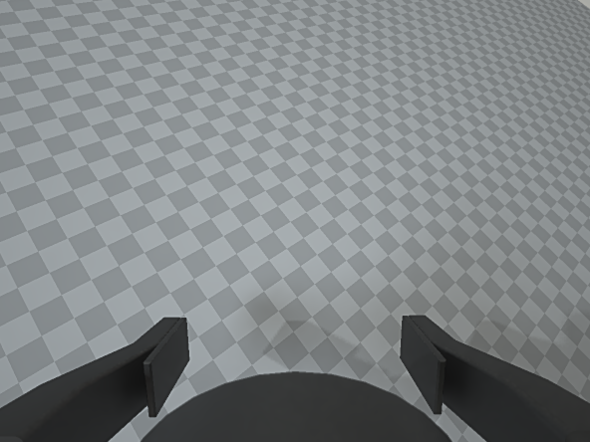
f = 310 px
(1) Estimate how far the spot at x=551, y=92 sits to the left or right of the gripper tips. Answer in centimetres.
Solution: Approximately 30.2 cm to the right.
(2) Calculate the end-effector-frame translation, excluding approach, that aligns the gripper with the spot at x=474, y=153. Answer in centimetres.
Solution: Move 16.1 cm to the right and 8.5 cm up to align with the spot at x=474, y=153.
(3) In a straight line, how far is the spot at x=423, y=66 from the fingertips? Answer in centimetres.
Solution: approx 32.3 cm
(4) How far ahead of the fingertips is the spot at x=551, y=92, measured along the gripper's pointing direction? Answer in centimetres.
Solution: Looks like 27.0 cm.
